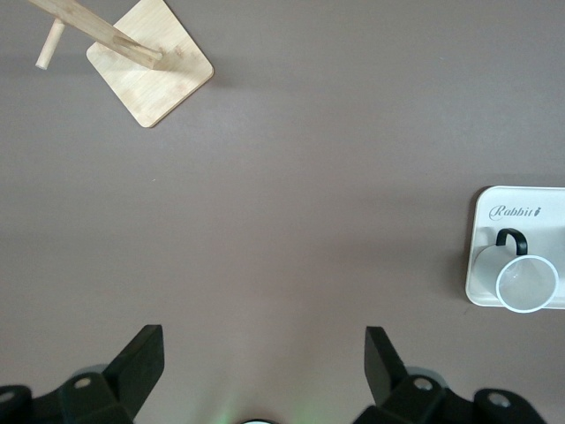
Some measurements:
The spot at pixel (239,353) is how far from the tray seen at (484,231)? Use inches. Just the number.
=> 20.2
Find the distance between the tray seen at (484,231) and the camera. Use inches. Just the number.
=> 24.0
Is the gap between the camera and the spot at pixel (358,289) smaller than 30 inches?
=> yes
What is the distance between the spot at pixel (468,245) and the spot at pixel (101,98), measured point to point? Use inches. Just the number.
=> 27.7
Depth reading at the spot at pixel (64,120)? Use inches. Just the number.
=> 23.9
